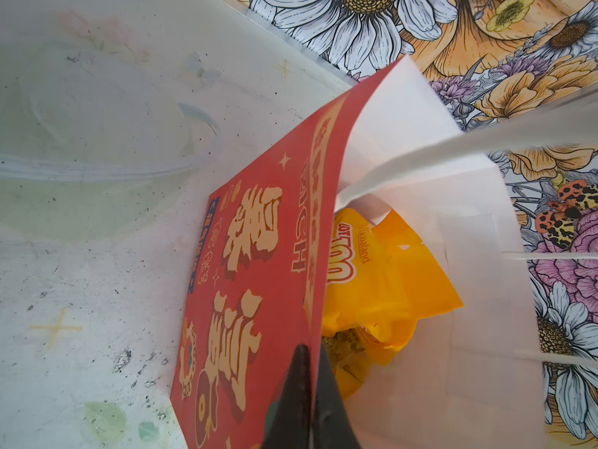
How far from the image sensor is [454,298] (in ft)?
0.619

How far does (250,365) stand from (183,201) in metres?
0.233

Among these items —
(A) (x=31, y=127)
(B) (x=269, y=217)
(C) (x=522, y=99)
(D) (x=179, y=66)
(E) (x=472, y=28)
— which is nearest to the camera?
(B) (x=269, y=217)

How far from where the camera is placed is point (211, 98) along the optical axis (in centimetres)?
34.6

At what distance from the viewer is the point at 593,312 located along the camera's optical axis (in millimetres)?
515

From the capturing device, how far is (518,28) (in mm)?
426

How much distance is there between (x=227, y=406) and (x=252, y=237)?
84mm

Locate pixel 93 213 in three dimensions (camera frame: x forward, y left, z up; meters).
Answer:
(0.259, 0.202, 0.011)

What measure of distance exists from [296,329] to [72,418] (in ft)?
0.862

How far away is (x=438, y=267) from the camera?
197 mm

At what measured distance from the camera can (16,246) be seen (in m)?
0.228

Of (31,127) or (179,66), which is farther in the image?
(179,66)

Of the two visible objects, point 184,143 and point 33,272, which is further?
point 184,143

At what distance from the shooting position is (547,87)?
1.791 ft

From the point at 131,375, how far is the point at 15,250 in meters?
0.144

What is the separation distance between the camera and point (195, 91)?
13.19 inches

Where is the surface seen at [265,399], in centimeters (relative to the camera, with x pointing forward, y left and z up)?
(10.6, 1.3, -6.6)
